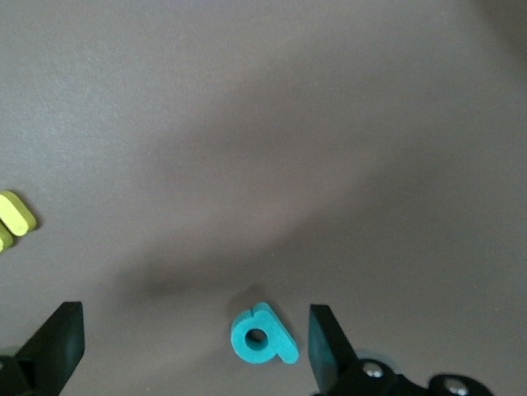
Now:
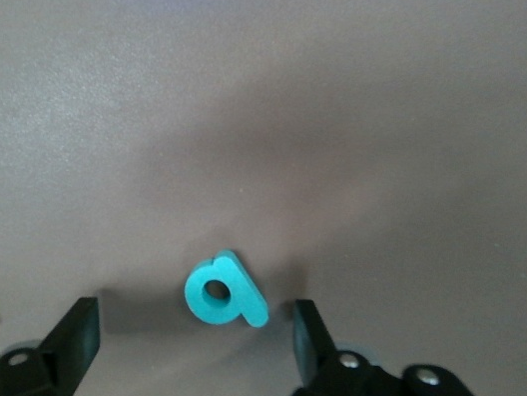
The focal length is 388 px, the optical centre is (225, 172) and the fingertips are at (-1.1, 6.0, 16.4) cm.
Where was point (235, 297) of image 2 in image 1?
[271, 340]
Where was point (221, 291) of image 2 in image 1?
[260, 336]
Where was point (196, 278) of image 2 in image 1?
[239, 329]
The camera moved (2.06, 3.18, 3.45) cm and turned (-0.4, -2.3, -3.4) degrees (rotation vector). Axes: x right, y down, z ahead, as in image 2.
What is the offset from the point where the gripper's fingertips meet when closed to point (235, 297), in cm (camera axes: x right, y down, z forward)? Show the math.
Match in image 1: (271, 340)
Lens distortion: small
Corrected for the turn = (271, 340) rotated by (0.4, 2.3, 3.4) degrees = (277, 341)
Disparity in y = 341 − 297 = 44 px
Pixels from centre = 341 − 172 = 169 px
Depth = (focal length × move down − pixels from centre × move ahead) ÷ disparity = (388 × 3.18 − 169 × 3.45) ÷ 44 = (1233.84 − 583.05) ÷ 44 = 650.79 ÷ 44 = 14.8 cm
Right of the camera = (x − centre x) × depth ÷ focal length = (235 − 225) × 14.8 ÷ 388 = 0.4 cm
Down from the camera = (y − centre y) × depth ÷ focal length = (297 − 172) × 14.8 ÷ 388 = 4.8 cm
From the fingertips = (right, down, depth) − fingertips = (0.4, 4.8, 14.8) − (-1.1, 6.0, 16.4) = (1.5, -1.2, -1.6) cm
Between the fingers? maybe
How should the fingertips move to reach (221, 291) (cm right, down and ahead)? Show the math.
Match in image 1: (260, 336)
Lens distortion: small
Corrected for the turn = (260, 336) rotated by (0.4, 2.3, 3.4) degrees = (266, 336)
Disparity in x = 266 − 221 = 45 px
Pixels from centre = 266 − 225 = 41 px
Depth = (focal length × move right − pixels from centre × move ahead) ÷ disparity = (388 × 2.06 − 41 × 3.45) ÷ 45 = (799.28 − 141.45) ÷ 45 = 657.83 ÷ 45 = 14.6 cm
Right of the camera = (x − centre x) × depth ÷ focal length = (221 − 225) × 14.6 ÷ 388 = -0.2 cm
Down from the camera = (y − centre y) × depth ÷ focal length = (291 − 172) × 14.6 ÷ 388 = 4.5 cm
From the fingertips = (right, down, depth) − fingertips = (-0.2, 4.5, 14.6) − (-1.1, 6.0, 16.4) = (0.9, -1.5, -1.8) cm
Between the fingers? maybe
